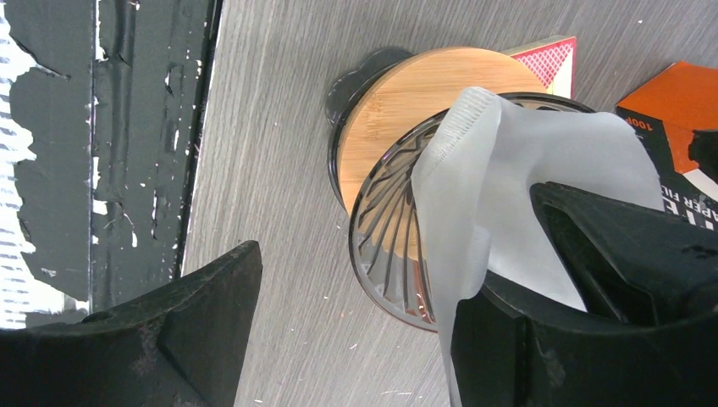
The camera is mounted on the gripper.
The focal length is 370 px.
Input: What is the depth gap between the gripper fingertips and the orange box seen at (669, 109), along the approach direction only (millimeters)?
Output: About 140 millimeters
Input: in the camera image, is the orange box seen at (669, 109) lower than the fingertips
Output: No
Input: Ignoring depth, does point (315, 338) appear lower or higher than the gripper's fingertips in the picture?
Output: Lower
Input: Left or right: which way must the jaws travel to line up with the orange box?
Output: Right
